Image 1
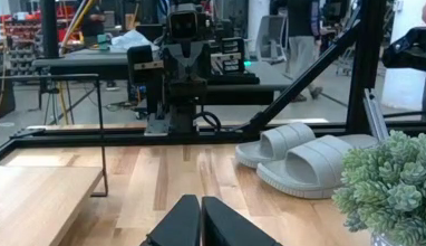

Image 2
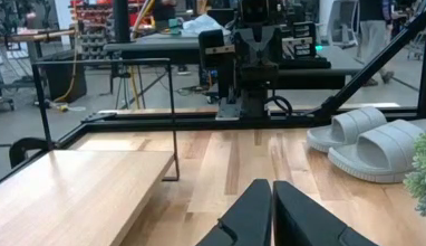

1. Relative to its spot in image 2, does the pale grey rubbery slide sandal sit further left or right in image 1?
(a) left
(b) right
a
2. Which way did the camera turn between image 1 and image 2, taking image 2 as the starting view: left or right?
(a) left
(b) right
b
